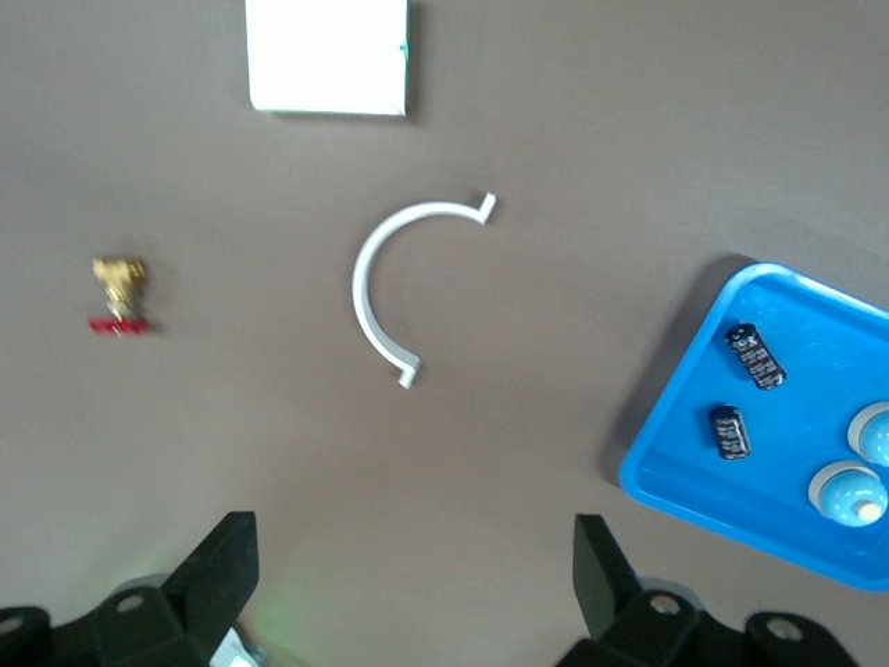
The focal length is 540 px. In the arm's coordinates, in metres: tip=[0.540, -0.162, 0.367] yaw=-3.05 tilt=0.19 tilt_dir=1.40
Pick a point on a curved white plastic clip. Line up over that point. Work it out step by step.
Curved white plastic clip: at (399, 357)
Spot straight below the gripper: (456, 301)
Gap right in the image ≈ -0.055 m
Gap up in the image ≈ -0.050 m
Image right, in the arm's axes = (cos(yaw), sin(yaw)) = (cos(-3.05), sin(-3.05)) = (-0.996, -0.091)
Image up, in the arm's axes = (-sin(yaw), cos(yaw)) = (0.091, -0.996)
Move = gap right × image right + gap up × image up = -0.055 × (-0.996, -0.091) + (-0.050) × (0.091, -0.996) = (0.050, 0.055) m
Goal = tip + move = (0.540, -0.162) + (0.050, 0.055) = (0.590, -0.107) m
Length of the move = √(0.050² + 0.055²) = 0.074 m
Lined up to begin with (within 0.02 m)? 0.074 ≥ 0.02, so no
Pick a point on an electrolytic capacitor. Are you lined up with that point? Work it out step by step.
Electrolytic capacitor: at (745, 341)
Spot straight below the gripper: (456, 301)
Gap right in the image ≈ 0.265 m
Gap up in the image ≈ -0.034 m
Image right, in the arm's axes = (cos(yaw), sin(yaw)) = (cos(-3.05), sin(-3.05)) = (-0.996, -0.091)
Image up, in the arm's axes = (-sin(yaw), cos(yaw)) = (0.091, -0.996)
Move = gap right × image right + gap up × image up = 0.265 × (-0.996, -0.091) + (-0.034) × (0.091, -0.996) = (-0.267, 0.010) m
Goal = tip + move = (0.540, -0.162) + (-0.267, 0.010) = (0.273, -0.152) m
Length of the move = √((-0.267)² + 0.010²) = 0.267 m
Lined up (within 0.02 m)? 0.267 ≥ 0.02, so no
